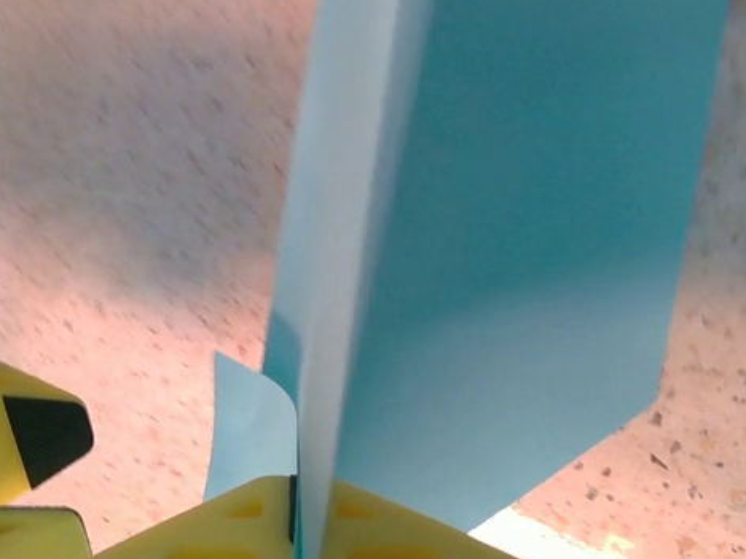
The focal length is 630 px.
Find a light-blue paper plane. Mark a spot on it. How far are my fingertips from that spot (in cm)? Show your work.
Where the fingertips would meet: pixel (301, 512), depth ≈ 9.3 cm
Light-blue paper plane: pixel (504, 123), depth ≈ 16.5 cm
Forward = object depth - fingertip depth = 16.5 - 9.3 = 7.2 cm
Right of the fingertips ≈ 5.5 cm
Down from the fingertips ≈ -7.6 cm
Total distance = sqrt(forward^2 + right^2 + down^2) = sqrt(7.2^2 + 5.5^2 + (-7.6)^2) = 11.8 cm
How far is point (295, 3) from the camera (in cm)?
20.9
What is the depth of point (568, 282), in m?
0.157
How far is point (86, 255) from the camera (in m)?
0.290
